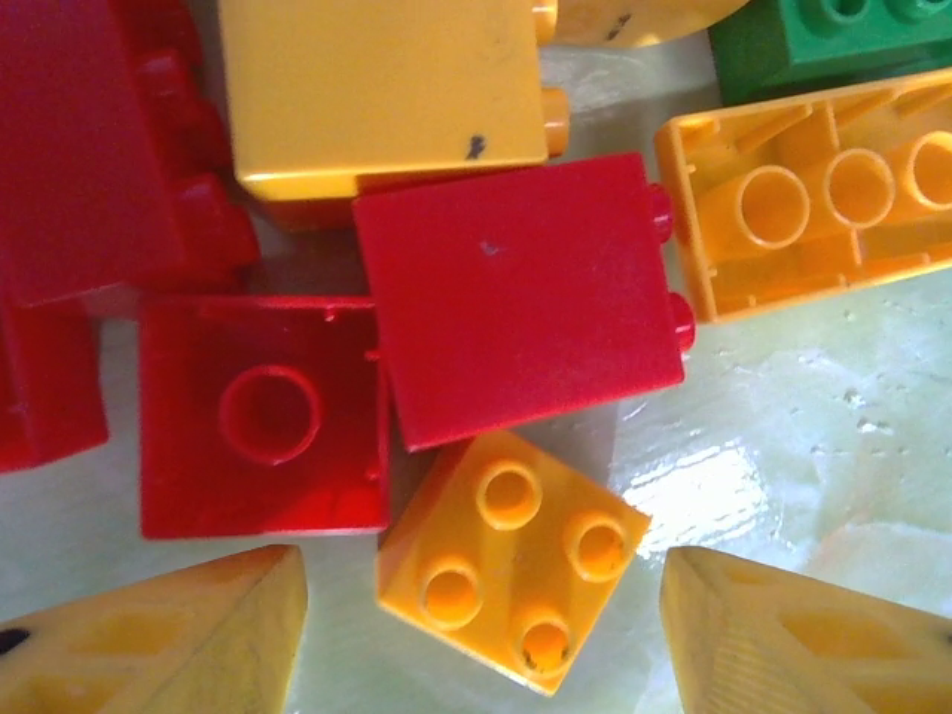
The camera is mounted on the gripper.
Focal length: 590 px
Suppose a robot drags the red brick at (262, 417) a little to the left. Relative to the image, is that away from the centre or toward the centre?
away from the centre
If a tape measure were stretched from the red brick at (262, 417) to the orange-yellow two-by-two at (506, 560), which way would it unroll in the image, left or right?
right
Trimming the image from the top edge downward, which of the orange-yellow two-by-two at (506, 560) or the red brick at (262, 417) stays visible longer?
the orange-yellow two-by-two
